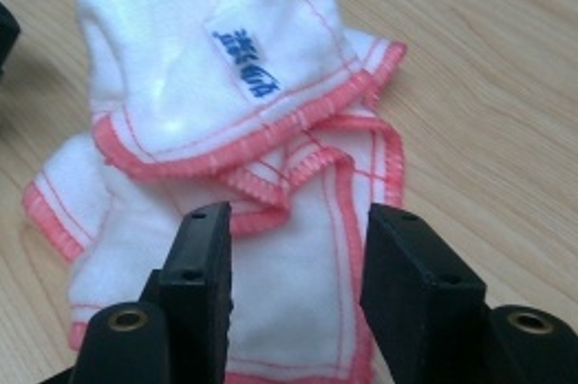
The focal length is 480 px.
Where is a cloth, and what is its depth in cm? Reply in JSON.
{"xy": [237, 80], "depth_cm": 14.2}
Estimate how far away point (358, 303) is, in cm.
15.3
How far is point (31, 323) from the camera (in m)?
0.14
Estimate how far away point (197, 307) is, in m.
0.07
